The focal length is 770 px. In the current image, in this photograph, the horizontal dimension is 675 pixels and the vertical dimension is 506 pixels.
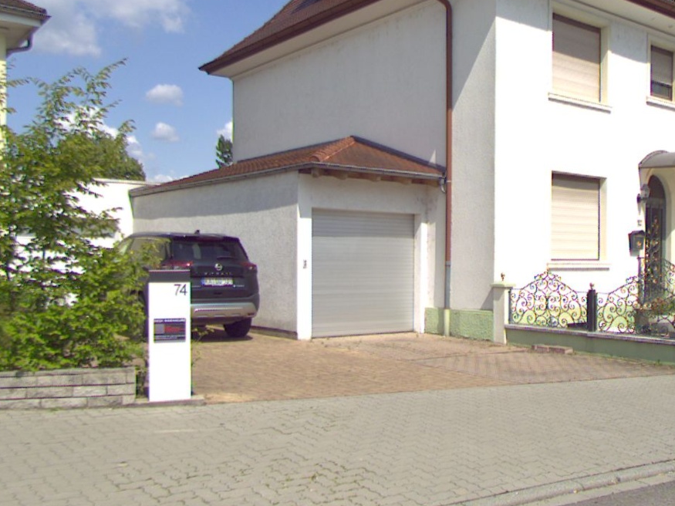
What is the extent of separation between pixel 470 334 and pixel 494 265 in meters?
1.26

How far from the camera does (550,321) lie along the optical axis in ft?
41.1

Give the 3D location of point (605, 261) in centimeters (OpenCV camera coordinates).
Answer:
(517, 17, 1436)

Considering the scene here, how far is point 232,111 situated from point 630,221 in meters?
10.6

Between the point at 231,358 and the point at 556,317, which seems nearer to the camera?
the point at 231,358

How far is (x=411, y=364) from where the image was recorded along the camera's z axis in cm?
984

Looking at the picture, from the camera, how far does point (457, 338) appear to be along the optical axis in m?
13.0

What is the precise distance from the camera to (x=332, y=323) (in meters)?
13.1

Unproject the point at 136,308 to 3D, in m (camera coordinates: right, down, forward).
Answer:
(-1.89, 0.52, 7.44)

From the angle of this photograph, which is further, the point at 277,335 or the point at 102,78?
the point at 277,335

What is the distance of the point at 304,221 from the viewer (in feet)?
41.3

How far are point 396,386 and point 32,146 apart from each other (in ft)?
13.8

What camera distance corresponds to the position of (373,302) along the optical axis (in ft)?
44.8

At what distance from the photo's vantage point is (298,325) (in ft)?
41.1

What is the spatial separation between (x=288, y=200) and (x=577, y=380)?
591 cm

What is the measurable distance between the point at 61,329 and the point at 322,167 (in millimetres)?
6523

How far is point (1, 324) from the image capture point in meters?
6.75

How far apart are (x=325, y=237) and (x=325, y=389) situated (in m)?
5.34

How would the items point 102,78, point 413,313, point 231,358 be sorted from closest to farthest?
point 102,78, point 231,358, point 413,313

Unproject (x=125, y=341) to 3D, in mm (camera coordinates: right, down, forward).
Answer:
(-1895, 765, 7050)

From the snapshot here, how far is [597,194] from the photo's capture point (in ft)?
47.6

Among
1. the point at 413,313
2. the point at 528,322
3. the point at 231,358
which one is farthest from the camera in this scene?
the point at 413,313

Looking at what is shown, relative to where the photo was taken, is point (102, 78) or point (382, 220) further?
point (382, 220)
